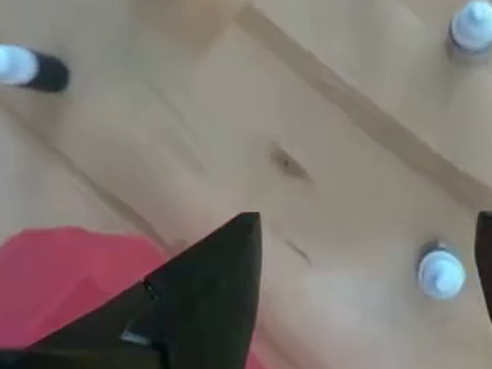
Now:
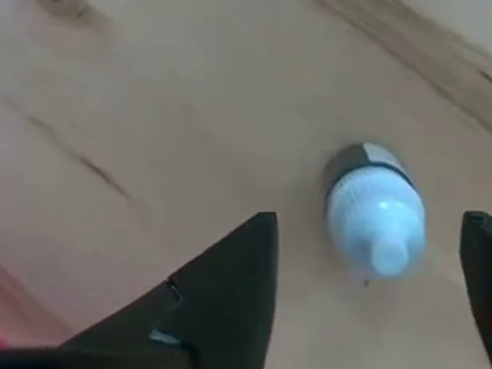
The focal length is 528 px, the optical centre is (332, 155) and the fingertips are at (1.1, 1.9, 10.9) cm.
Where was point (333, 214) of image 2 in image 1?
[423, 266]
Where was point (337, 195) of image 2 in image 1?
[425, 258]
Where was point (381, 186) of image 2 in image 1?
[442, 256]
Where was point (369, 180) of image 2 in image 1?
[438, 254]
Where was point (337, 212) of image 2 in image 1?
[425, 265]
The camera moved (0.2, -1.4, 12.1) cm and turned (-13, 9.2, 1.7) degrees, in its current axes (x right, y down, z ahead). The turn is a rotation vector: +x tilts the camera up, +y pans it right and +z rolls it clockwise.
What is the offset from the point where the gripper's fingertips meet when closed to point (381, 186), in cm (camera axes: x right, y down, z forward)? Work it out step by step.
In image 1: (442, 256)
Lens distortion: small
Without the rotation = (442, 256) rotated by (13, -9.2, -1.7) degrees = (355, 132)
Parallax in y = 132 - 186 = -54 px
Pixels from centre = 132 - 155 = -23 px
Depth = (focal length × move down - pixels from centre × move ahead) / parallax = (528 × (-1.4) - (-23) × 12.1) / (-54) = (-739.2 - (-278.3)) / (-54) = -460.9 / (-54) = 8.5 cm
Right of the camera = (x - centre x) × depth / focal length = (381 - 332) × 8.5 / 528 = 0.8 cm
Down from the camera = (y - centre y) × depth / focal length = (186 - 155) × 8.5 / 528 = 0.5 cm
Offset = (right, down, depth) - fingertips = (0.8, 0.5, 8.5) - (1.1, 1.9, 10.9) = (-0.3, -1.4, -2.4) cm
Between the fingers? no
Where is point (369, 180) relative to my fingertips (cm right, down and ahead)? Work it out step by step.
In image 1: (438, 254)
Lens distortion: small
Without the rotation = (438, 254) rotated by (13, -9.2, -1.7) degrees = (352, 130)
Parallax in y = 130 - 180 = -50 px
Pixels from centre = 130 - 155 = -25 px
Depth = (focal length × move down - pixels from centre × move ahead) / parallax = (528 × (-1.4) - (-25) × 12.1) / (-50) = (-739.2 - (-302.5)) / (-50) = -436.7 / (-50) = 8.7 cm
Right of the camera = (x - centre x) × depth / focal length = (369 - 332) × 8.7 / 528 = 0.6 cm
Down from the camera = (y - centre y) × depth / focal length = (180 - 155) × 8.7 / 528 = 0.4 cm
Offset = (right, down, depth) - fingertips = (0.6, 0.4, 8.7) - (1.1, 1.9, 10.9) = (-0.5, -1.5, -2.2) cm
Between the fingers? no
